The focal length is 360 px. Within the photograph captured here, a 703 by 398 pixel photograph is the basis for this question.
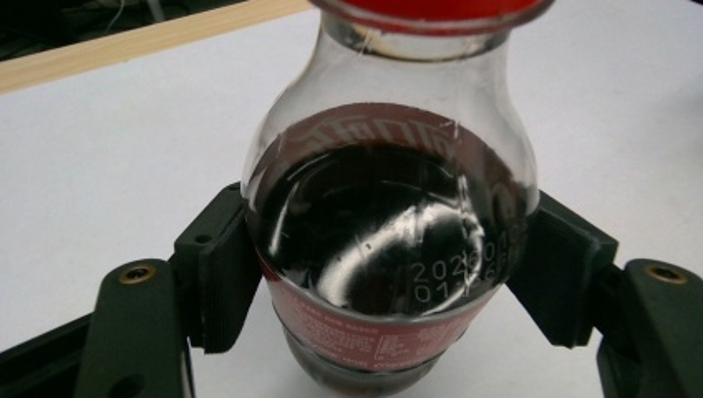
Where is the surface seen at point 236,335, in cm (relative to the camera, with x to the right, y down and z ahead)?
(-2.7, 3.2, 8.5)

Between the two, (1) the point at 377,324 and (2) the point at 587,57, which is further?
(2) the point at 587,57

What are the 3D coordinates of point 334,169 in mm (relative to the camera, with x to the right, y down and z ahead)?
(-3, -6, 68)

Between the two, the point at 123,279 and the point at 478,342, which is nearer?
the point at 123,279

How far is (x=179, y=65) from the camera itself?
329 millimetres

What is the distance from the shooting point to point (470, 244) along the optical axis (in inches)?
2.71

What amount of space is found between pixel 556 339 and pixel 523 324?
12.3 cm

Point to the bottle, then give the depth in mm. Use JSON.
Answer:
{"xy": [390, 224], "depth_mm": 67}

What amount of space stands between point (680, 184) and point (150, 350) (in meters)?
0.34

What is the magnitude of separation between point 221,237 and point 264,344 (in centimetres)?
12.7

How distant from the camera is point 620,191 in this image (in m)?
0.25

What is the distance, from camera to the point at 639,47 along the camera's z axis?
364mm

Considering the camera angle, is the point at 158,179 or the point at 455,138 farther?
the point at 158,179

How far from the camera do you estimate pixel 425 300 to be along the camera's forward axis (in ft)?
0.23

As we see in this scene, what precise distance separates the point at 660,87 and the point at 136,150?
0.45 metres

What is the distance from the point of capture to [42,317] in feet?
0.63

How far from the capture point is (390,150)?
6.5 centimetres

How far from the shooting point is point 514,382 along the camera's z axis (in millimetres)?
177
